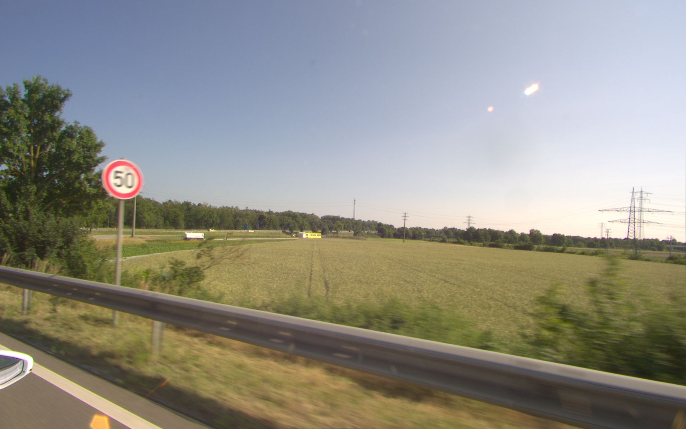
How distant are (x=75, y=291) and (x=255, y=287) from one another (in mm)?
20450

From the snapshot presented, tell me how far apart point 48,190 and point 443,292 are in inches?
900

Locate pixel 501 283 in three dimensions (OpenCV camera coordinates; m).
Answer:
(13.80, 5.22, 30.53)

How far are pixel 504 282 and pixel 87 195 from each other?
1263 inches

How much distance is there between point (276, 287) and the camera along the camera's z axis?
82.6ft

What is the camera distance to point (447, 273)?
124 feet

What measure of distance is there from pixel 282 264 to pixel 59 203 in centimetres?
2600

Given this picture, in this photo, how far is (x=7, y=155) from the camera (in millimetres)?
13440

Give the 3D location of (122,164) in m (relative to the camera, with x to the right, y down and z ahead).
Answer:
(-3.47, -0.86, 5.51)

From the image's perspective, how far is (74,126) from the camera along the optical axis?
15.1 metres

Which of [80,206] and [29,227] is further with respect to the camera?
[80,206]

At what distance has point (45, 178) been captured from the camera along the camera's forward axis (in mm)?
14456

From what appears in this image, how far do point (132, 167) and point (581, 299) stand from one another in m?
29.0

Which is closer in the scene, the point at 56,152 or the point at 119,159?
the point at 119,159

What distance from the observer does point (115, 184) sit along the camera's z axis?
544 centimetres

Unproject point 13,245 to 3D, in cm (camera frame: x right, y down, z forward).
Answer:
(-1164, 81, 1236)

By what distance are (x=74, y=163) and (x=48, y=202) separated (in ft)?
7.08

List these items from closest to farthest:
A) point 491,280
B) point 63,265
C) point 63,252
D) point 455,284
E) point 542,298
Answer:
point 63,265 → point 63,252 → point 542,298 → point 455,284 → point 491,280

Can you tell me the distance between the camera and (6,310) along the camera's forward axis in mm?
5990

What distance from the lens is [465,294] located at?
24.7m

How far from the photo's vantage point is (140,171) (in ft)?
18.9

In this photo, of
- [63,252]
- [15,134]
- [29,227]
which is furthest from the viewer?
[15,134]
